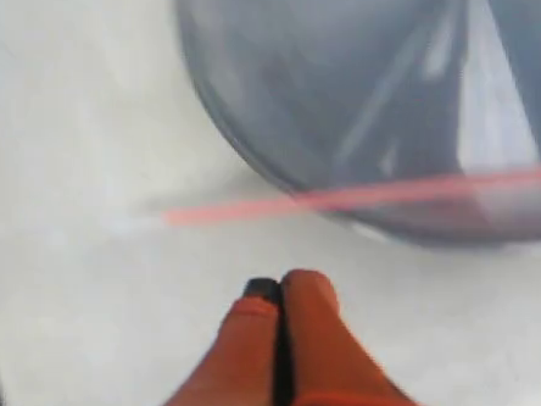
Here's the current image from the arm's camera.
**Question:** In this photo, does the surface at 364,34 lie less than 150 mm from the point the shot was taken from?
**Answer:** no

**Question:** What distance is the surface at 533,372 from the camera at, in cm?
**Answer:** It's 23 cm away.

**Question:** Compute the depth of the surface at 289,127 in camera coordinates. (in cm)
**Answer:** Estimated at 26 cm.

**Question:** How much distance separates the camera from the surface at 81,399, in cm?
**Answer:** 27 cm or so.

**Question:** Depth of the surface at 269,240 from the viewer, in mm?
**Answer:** Depth: 256 mm.

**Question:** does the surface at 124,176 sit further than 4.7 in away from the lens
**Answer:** yes

